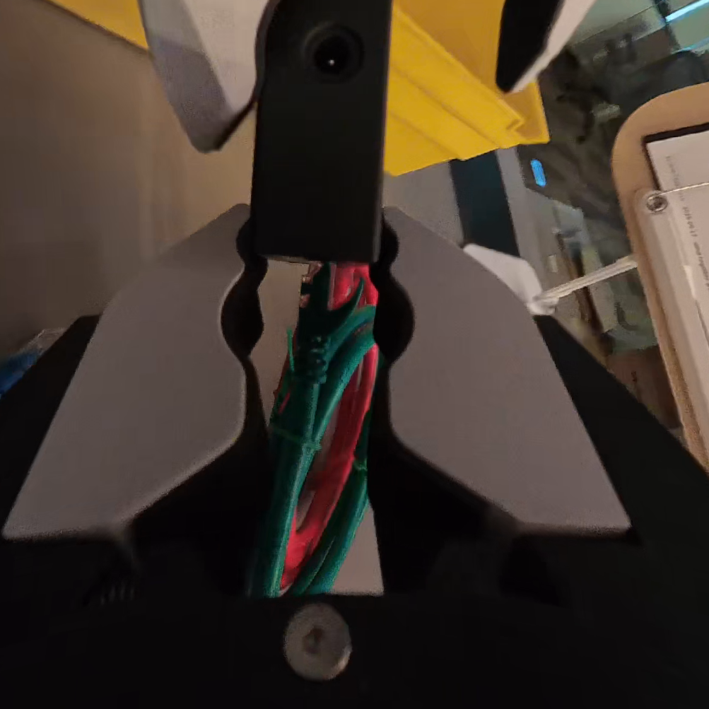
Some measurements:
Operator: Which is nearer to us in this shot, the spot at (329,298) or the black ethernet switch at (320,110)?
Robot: black ethernet switch at (320,110)
